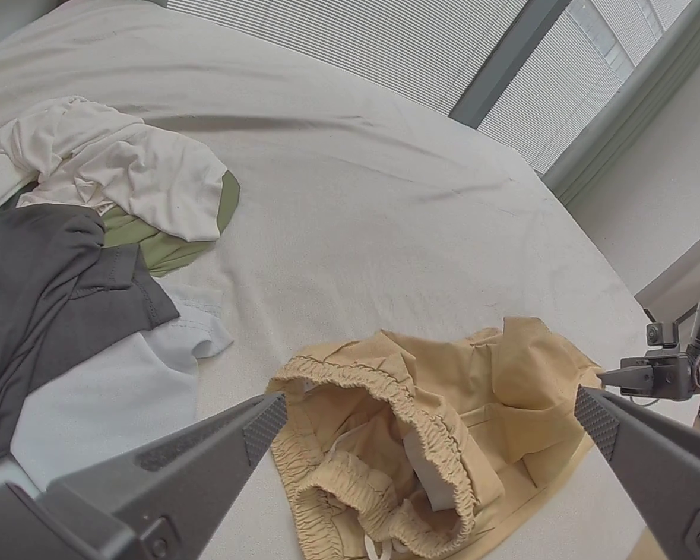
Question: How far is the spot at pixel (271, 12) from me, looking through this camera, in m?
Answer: 0.864

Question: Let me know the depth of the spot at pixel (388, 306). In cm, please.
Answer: 38.5

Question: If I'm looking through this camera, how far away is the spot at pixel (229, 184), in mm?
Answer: 380

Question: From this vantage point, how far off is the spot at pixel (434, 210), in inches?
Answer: 22.5

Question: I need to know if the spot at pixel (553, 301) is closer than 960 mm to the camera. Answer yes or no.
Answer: yes

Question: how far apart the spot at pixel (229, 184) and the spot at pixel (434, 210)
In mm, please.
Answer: 373

